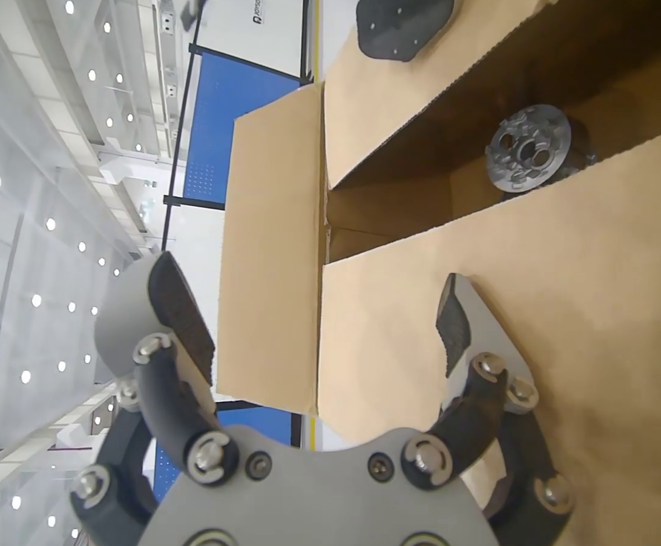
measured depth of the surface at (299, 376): 9.6 in.
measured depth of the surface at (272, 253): 10.9 in.
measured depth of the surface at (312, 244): 10.1 in.
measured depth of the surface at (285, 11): 109.0 in.
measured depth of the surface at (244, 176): 12.4 in.
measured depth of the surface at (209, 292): 82.8 in.
